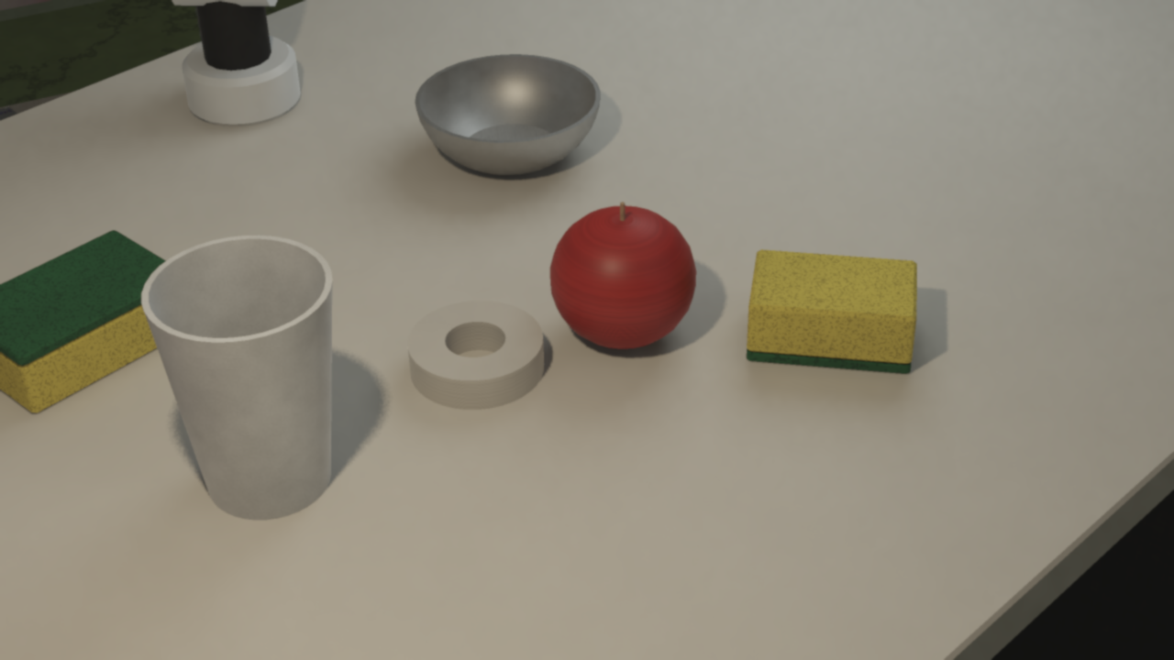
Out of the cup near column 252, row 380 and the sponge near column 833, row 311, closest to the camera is the cup.
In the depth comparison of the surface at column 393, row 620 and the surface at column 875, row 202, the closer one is the surface at column 393, row 620.
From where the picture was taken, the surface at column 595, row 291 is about 876 mm away.
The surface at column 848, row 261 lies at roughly 919 mm from the camera.
